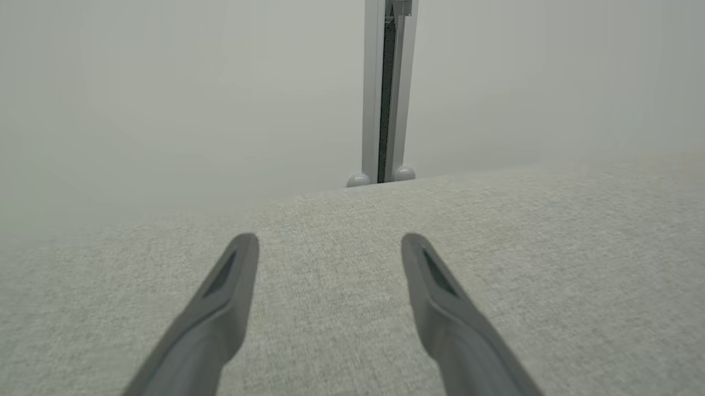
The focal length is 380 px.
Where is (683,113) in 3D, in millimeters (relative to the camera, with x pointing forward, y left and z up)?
(759, -656, 168)

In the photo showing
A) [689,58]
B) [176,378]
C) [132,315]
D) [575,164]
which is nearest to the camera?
[176,378]

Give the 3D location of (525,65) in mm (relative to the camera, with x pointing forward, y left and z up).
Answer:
(621, -275, 211)

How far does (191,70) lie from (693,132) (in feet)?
3.15

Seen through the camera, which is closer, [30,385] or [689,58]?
[30,385]

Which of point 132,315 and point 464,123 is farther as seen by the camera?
point 464,123

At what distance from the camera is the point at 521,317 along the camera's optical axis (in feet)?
0.50

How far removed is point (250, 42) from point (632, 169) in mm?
433

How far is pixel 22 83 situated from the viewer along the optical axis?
41.9 centimetres

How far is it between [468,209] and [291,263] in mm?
122

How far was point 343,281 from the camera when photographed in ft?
0.57

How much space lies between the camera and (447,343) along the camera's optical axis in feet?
0.24

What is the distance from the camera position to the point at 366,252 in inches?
7.81

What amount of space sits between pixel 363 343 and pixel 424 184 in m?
0.18

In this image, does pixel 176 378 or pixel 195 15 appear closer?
pixel 176 378

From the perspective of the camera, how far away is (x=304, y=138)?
1.831 ft

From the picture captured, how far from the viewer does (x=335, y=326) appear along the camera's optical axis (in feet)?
0.48

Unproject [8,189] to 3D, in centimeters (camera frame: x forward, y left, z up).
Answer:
(45.6, 43.5, 1.2)

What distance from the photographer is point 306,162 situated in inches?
22.57

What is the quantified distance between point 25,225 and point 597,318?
2.049ft

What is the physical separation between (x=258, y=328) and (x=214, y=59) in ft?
1.38

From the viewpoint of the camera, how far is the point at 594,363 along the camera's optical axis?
0.13 metres

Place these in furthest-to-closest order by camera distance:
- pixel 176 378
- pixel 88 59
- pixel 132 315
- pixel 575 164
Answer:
1. pixel 88 59
2. pixel 575 164
3. pixel 132 315
4. pixel 176 378
